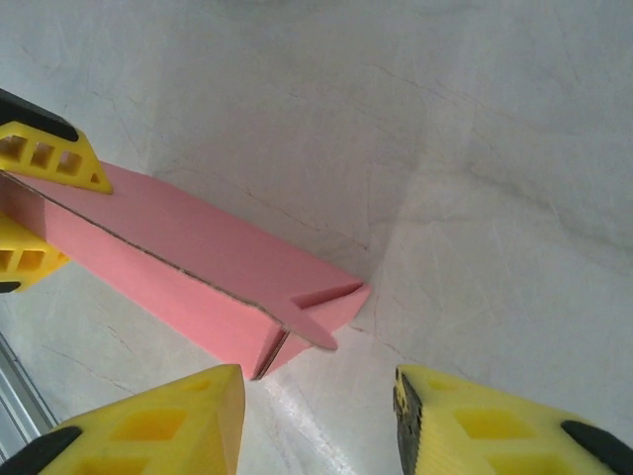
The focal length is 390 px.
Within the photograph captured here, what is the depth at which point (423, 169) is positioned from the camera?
0.253 m

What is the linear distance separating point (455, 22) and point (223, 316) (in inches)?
9.60

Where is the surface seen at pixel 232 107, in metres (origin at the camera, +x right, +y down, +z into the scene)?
(-0.062, -0.103, 0.303)

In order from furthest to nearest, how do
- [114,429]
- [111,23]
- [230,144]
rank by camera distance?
[111,23]
[230,144]
[114,429]

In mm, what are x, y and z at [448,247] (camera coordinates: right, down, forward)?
(86, 6, 244)

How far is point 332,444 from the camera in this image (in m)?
0.254

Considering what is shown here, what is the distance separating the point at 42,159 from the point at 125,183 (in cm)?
7.3

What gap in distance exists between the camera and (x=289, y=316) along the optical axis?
0.128 meters

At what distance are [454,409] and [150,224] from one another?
0.146m

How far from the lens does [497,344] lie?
0.755ft

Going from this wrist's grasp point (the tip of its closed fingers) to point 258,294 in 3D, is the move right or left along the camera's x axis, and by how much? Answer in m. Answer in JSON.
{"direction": "left", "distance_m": 0.020}

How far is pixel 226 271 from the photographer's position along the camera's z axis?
147mm

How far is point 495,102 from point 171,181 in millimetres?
243

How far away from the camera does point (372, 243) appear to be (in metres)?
0.259

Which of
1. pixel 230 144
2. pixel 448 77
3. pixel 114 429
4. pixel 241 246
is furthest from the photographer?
pixel 230 144

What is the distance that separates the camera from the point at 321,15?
0.287m

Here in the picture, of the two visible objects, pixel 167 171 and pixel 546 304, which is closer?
pixel 546 304

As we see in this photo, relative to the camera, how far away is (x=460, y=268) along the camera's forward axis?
241 millimetres

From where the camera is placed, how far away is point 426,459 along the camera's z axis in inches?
2.68

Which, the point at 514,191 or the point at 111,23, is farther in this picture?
the point at 111,23

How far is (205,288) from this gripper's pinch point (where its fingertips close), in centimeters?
6.1

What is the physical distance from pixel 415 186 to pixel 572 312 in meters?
0.116

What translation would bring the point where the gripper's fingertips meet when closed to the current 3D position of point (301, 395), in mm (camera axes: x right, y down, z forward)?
(-9, 72, 172)

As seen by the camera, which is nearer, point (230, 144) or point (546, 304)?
point (546, 304)

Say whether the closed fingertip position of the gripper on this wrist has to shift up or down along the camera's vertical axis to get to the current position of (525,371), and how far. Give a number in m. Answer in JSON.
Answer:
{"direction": "down", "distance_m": 0.042}

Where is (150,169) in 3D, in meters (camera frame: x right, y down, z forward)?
(-0.134, -0.058, 0.322)

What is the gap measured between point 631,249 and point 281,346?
0.206 m
